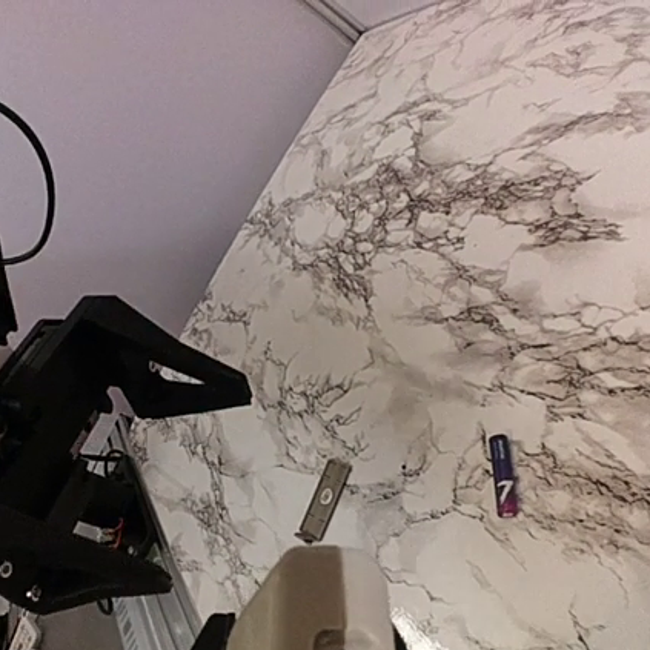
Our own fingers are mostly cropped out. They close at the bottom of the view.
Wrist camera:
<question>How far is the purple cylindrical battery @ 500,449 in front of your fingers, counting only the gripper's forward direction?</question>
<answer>About 14.5 cm</answer>
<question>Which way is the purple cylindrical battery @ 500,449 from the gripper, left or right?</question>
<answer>Right</answer>
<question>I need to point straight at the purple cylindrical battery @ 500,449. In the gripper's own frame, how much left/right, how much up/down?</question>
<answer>Right: 10.9 cm, down: 6.3 cm</answer>
